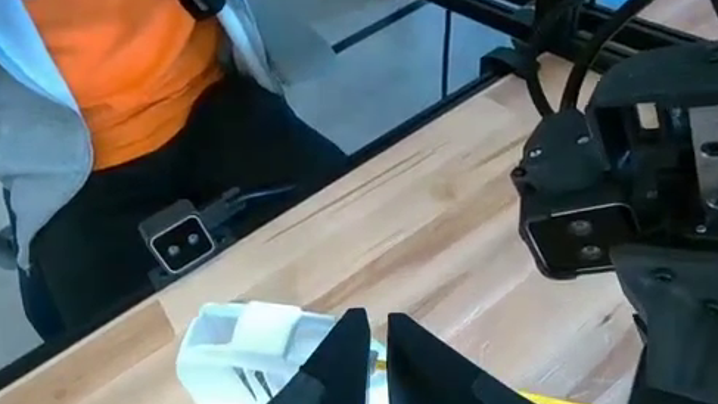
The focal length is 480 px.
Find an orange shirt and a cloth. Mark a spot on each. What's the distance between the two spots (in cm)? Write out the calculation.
Orange shirt: pixel (131, 50), depth ≈ 48.3 cm
Cloth: pixel (86, 254), depth ≈ 45.8 cm
Gap across the image ≈ 21.0 cm
Depth gap = 48.3 - 45.8 = 2.5 cm
Distance = √(gap across the image² + depth gap²) = √(21.0² + 2.5²) = 21.1 cm
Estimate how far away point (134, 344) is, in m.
0.373
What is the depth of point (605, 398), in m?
0.289
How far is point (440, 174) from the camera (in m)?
0.427
